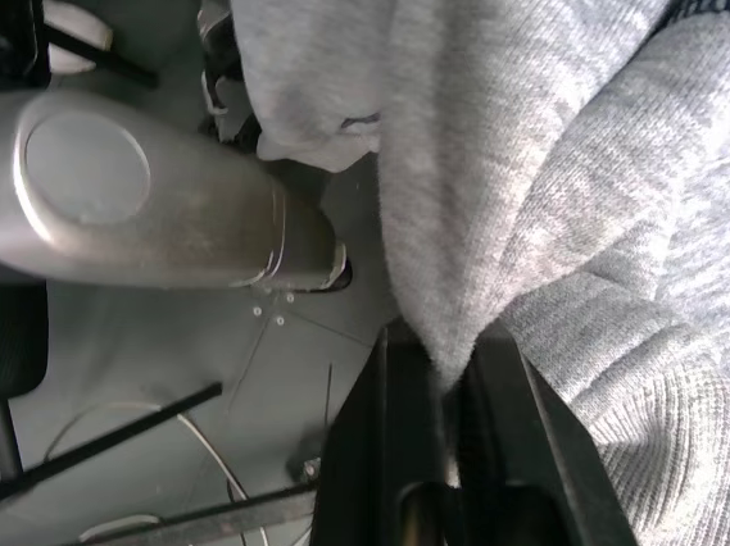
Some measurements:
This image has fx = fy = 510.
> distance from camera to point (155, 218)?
approx. 0.266 metres
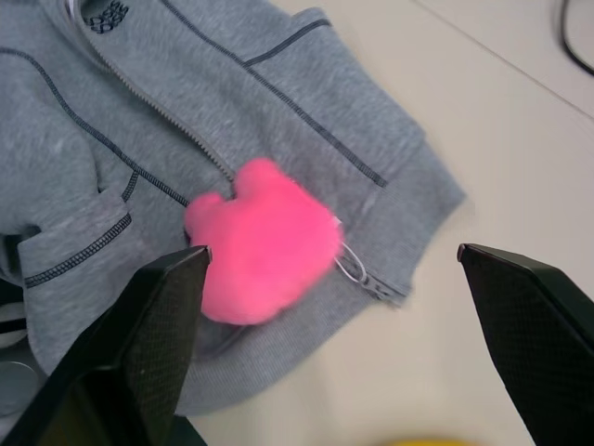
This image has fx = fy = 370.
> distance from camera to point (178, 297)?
approx. 0.079 metres
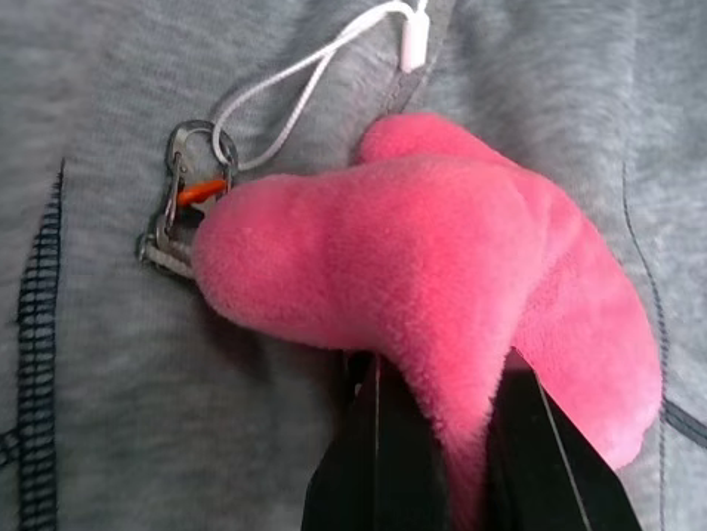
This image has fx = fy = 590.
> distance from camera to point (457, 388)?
approx. 0.066 metres
